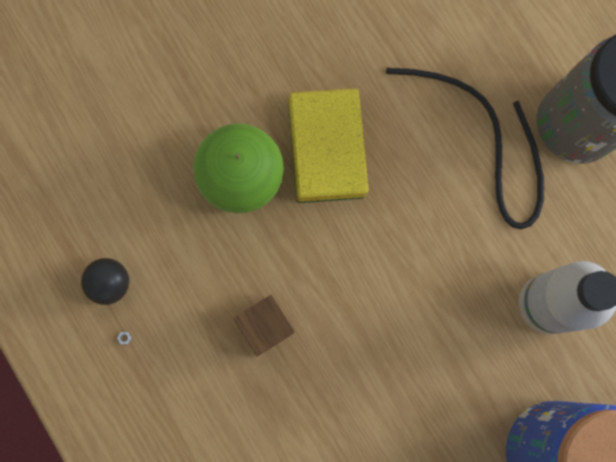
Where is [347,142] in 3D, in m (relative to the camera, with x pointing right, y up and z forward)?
(0.035, 0.077, 0.751)

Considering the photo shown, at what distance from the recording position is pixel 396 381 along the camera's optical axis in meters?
0.745

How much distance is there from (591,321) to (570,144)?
164 millimetres

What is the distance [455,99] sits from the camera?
79.2cm

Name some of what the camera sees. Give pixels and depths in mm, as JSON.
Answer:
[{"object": "cube", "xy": [264, 325], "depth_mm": 710}]

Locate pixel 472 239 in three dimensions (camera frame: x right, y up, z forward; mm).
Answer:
(147, -7, 771)

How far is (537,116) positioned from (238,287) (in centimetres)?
31.2

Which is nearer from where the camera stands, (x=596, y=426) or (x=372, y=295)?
(x=596, y=426)

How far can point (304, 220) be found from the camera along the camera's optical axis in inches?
30.08

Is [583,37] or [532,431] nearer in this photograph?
[532,431]

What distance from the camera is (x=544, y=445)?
645 millimetres

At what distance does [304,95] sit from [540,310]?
0.272 metres

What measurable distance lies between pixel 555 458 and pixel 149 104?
17.76 inches

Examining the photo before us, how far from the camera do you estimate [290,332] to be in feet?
2.329

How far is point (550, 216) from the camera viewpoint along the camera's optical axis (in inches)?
30.67

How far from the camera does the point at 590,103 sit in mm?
675

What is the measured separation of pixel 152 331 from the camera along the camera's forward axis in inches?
29.11

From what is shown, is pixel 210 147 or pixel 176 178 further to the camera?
pixel 176 178
